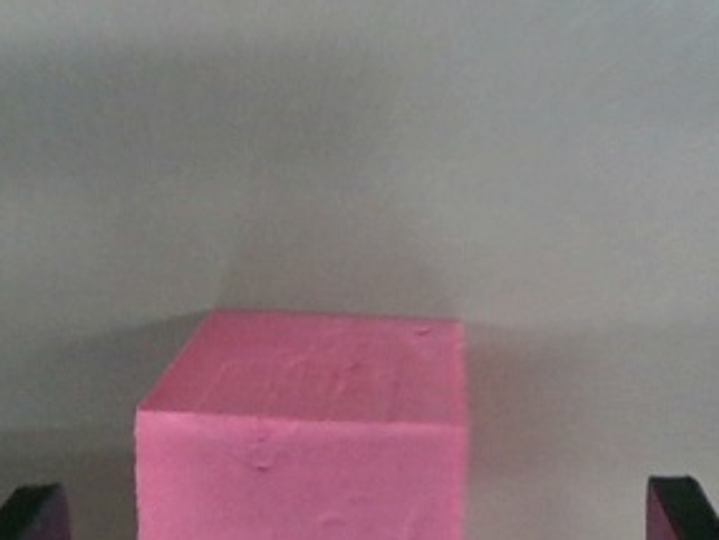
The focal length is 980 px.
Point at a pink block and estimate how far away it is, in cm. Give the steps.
Location: (303, 440)
Opposite edges: (139, 508), (459, 520)
Size in the image = sqrt((459 - 139)^2 + (520 - 508)^2) = 320 px
Physical size ≈ 5.6 cm
Distance = focal length * physical size / size in the image = 980 * 5.6 / 320 = 17.1 cm
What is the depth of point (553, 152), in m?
0.23
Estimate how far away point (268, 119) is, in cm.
22.8
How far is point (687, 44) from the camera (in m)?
0.22
